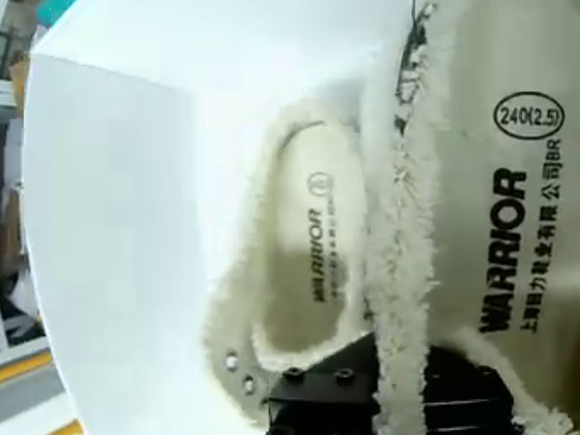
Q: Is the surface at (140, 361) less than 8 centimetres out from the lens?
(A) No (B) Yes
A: (A)
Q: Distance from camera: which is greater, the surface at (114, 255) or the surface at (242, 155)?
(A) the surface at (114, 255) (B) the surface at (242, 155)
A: (B)
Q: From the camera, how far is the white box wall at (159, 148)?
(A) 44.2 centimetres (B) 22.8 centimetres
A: (B)
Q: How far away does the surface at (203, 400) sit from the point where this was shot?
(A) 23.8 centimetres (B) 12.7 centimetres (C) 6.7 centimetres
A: (A)
